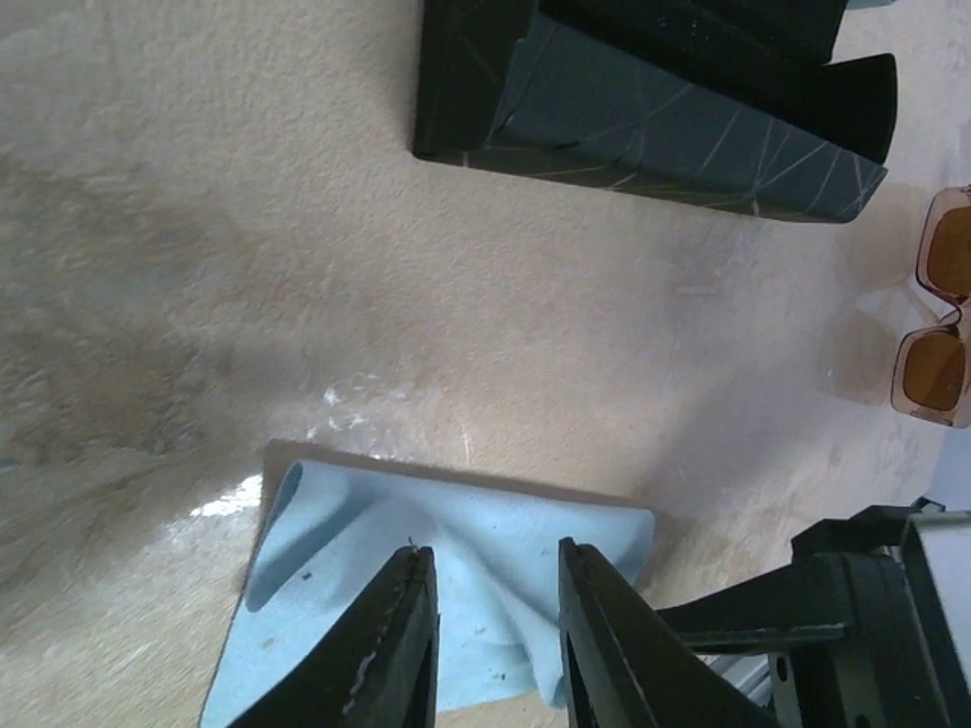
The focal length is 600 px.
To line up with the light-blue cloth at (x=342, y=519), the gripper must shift left.
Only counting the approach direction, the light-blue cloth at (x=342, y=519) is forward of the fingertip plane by 1in.
